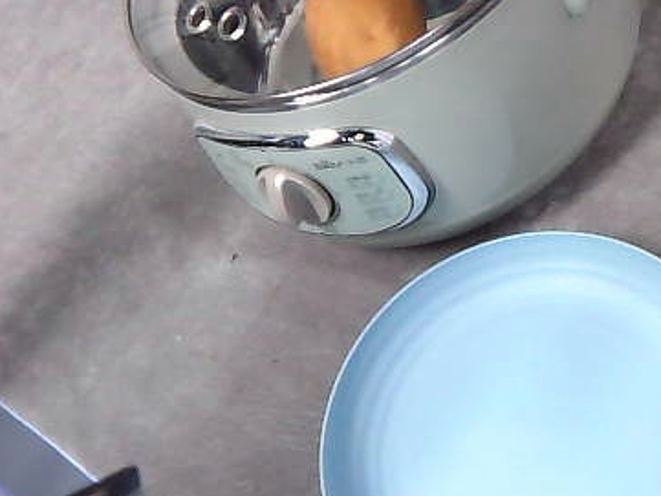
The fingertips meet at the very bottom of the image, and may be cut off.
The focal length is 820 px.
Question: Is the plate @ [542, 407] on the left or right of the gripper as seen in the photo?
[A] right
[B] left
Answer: A

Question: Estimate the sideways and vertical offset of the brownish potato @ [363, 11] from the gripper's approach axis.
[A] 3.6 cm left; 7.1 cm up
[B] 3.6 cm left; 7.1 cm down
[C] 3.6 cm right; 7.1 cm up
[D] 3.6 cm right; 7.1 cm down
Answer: A

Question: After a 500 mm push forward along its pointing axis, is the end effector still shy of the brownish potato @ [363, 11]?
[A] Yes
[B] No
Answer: B

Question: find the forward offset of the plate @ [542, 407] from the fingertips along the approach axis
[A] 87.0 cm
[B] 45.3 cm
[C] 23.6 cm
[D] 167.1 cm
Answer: C

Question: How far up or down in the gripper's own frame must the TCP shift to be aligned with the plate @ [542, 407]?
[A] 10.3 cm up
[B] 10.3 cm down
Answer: B

